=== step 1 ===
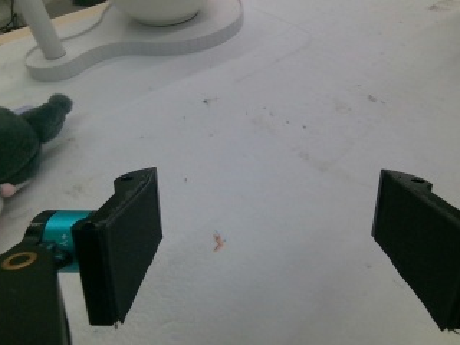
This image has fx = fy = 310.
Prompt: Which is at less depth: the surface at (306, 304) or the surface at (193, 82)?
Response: The surface at (306, 304)

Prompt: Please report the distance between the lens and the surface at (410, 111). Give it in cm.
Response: Approx. 25.7 cm

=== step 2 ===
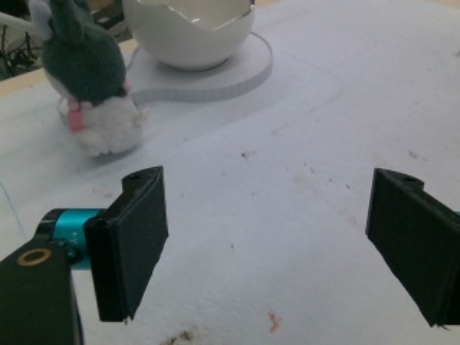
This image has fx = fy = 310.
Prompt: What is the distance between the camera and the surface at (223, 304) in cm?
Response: Approx. 18.4 cm

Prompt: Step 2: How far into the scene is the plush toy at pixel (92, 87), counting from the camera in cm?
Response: Approx. 23.4 cm

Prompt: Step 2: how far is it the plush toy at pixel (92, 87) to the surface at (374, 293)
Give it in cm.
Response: Approx. 23.9 cm

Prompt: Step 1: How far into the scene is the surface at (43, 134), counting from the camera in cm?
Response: Approx. 22.0 cm

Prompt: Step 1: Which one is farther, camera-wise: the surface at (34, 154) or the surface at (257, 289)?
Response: The surface at (34, 154)

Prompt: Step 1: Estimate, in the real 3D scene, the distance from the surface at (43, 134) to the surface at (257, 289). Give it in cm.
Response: Approx. 17.9 cm

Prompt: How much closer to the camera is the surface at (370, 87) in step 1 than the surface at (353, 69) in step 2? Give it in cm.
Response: 8.4 cm

